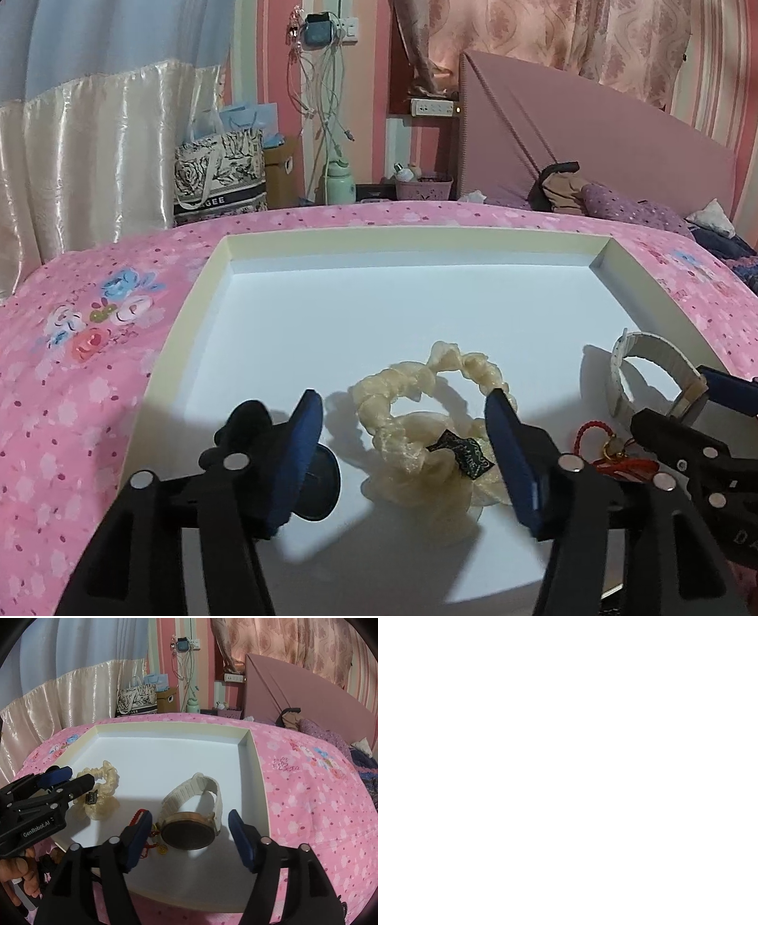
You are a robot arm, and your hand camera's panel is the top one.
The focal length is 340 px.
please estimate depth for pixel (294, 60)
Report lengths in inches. It's roughly 34.1 inches from the lens.
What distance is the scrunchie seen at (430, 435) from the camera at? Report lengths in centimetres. It's roughly 12.9 centimetres from the lens.
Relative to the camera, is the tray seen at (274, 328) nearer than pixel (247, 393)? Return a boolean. False
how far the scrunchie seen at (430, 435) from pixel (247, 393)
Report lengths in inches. Straight line: 3.9 inches.
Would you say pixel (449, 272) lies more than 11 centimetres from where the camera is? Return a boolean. True
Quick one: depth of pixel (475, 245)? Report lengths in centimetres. It's about 25.1 centimetres away.
